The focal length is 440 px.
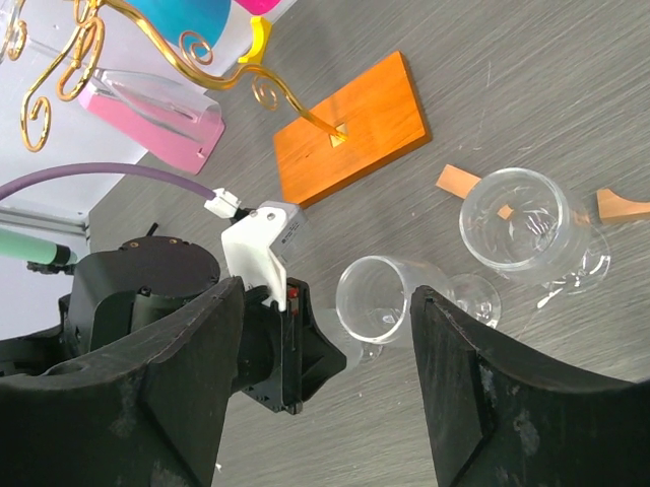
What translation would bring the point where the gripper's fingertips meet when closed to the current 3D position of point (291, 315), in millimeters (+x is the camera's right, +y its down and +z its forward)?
(-24, 34, 168)

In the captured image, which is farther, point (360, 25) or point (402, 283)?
point (360, 25)

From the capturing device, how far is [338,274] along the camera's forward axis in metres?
0.538

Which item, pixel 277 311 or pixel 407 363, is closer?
pixel 277 311

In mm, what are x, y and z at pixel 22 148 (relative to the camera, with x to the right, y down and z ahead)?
(-559, -176, 815)

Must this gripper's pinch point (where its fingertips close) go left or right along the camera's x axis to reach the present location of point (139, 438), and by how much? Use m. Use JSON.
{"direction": "left", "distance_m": 0.030}

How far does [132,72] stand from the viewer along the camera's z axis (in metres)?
0.716

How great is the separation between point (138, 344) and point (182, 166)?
69.0 cm

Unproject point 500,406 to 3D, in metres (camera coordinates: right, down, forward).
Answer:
(0.028, 0.026, 0.070)

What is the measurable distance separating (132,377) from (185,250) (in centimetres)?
18.2

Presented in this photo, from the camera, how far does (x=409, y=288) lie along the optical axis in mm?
280

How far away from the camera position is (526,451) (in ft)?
0.201

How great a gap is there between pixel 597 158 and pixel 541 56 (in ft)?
0.399

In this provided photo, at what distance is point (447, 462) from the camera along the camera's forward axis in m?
0.101

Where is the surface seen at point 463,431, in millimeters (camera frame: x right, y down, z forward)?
(29, 39, 89)

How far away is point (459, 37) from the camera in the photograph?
0.486 meters

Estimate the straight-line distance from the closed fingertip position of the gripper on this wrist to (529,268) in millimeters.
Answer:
151

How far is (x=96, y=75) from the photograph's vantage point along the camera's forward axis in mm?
700

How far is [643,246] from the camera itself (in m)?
0.350

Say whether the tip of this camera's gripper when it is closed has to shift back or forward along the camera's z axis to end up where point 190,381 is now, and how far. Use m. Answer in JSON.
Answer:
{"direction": "back", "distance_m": 0.054}

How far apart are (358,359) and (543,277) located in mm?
250

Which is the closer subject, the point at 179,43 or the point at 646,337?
the point at 646,337

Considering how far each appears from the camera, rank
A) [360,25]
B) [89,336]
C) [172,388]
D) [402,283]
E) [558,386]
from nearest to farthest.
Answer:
[558,386]
[172,388]
[89,336]
[402,283]
[360,25]

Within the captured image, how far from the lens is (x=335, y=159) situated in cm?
54.5

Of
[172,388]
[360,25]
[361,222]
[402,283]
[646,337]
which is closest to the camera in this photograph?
[172,388]

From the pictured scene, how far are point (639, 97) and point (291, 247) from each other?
12.75 inches

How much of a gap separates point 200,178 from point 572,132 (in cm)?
56.8
